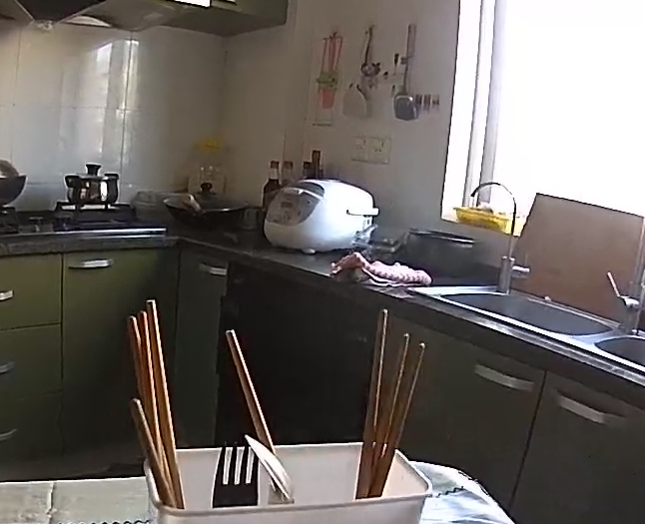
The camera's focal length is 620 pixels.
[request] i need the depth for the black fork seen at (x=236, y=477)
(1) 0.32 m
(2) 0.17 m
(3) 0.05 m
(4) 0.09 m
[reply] 1
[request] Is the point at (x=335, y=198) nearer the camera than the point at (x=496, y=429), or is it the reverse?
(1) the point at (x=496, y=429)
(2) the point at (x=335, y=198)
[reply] 1
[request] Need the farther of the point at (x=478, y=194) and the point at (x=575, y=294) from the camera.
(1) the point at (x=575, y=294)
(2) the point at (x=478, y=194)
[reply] 2
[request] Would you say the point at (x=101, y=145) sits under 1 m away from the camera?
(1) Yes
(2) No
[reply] 2
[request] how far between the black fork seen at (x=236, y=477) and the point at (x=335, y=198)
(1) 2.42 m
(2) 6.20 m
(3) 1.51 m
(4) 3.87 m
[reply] 3
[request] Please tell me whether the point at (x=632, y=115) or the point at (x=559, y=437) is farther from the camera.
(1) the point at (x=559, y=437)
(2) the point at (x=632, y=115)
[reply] 2
